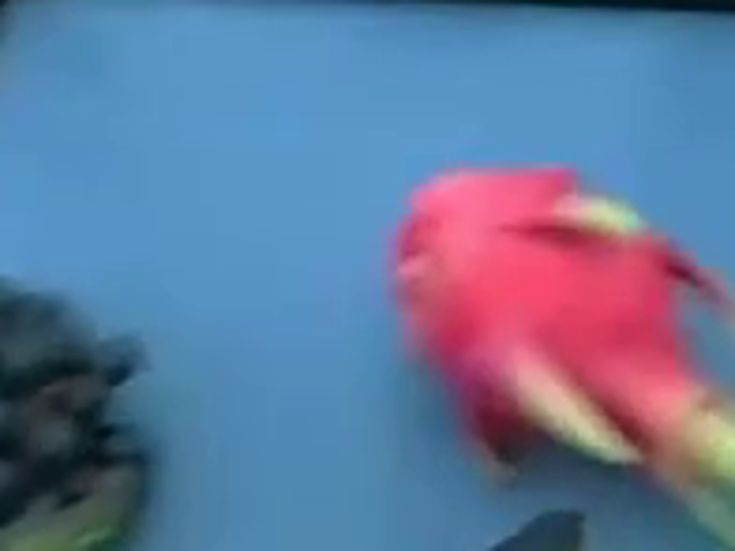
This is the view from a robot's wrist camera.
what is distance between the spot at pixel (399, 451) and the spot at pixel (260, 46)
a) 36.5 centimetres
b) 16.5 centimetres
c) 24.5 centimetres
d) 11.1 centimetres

c

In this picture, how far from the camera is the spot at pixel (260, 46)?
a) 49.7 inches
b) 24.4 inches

b

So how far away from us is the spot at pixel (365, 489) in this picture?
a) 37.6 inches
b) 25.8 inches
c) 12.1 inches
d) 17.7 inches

d

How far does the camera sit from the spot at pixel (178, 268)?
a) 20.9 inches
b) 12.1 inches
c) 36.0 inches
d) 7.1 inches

a

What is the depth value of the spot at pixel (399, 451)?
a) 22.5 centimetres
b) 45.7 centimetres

b

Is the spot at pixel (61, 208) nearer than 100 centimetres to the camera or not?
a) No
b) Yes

b

